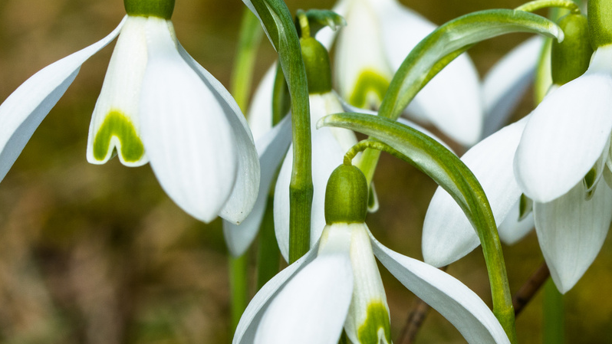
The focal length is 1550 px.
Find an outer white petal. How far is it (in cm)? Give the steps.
Position in the image: (187, 133)
Edge pixels: (155, 37), (212, 218)
Apparent size = √((212 − 155)² + (218 − 37)²) = 190 px
Real size ≈ 2.2 cm
Distance = focal length × real size ÷ apparent size = 1550 × 2.2 ÷ 190 = 17.9 cm
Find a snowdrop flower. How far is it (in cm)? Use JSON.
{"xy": [609, 150], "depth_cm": 19.5}
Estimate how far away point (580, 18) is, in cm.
19.7
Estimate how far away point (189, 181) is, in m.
0.18
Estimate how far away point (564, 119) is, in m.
0.18
